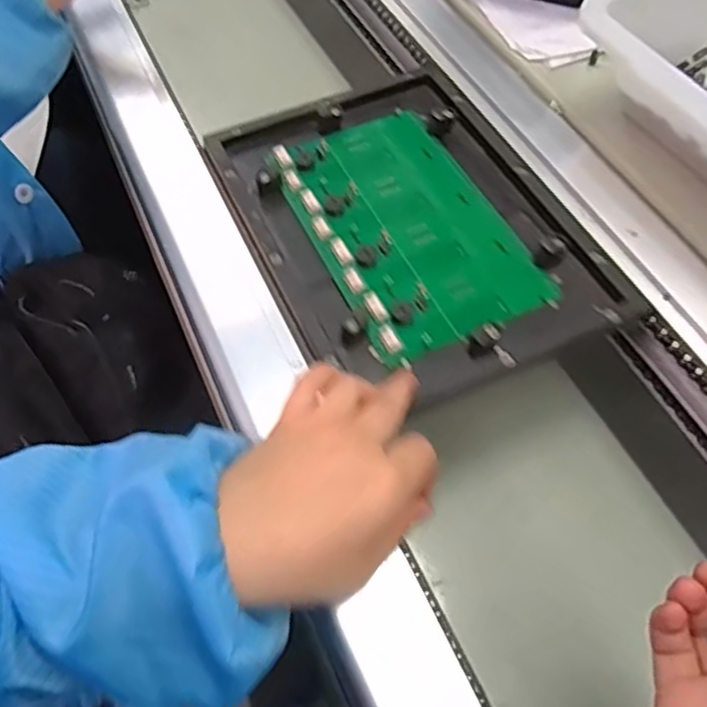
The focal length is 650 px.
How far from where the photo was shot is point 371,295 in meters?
0.39

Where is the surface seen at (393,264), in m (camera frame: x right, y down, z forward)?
(0.023, -0.057, 0.410)

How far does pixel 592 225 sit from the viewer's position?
43.3cm

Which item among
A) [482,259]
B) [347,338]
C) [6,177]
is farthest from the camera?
[6,177]

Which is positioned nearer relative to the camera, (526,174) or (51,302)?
(526,174)

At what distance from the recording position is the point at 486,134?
47.4 cm

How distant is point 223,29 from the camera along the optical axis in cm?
78.9

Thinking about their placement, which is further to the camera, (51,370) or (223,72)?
(223,72)

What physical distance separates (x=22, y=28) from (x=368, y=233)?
0.957ft

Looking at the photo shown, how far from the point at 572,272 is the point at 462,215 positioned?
0.08 metres

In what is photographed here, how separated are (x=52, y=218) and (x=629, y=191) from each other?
0.56m

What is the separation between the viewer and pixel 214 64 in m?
0.77

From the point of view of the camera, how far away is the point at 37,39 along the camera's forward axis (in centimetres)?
44.0

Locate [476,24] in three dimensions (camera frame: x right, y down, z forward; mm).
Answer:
(96, -262, 522)

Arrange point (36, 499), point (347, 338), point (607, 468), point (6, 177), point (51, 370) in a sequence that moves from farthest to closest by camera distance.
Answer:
point (6, 177)
point (51, 370)
point (607, 468)
point (347, 338)
point (36, 499)

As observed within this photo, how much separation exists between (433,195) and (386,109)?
0.09 meters

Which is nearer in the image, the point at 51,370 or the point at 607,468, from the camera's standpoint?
the point at 607,468

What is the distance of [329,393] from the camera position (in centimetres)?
31.7

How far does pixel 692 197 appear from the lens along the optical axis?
1.466 ft

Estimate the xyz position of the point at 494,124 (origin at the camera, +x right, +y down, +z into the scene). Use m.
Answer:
(0.099, -0.166, 0.478)

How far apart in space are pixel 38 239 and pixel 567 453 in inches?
22.31

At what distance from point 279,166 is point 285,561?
0.905 feet

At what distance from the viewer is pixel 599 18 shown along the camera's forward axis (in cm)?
40.8
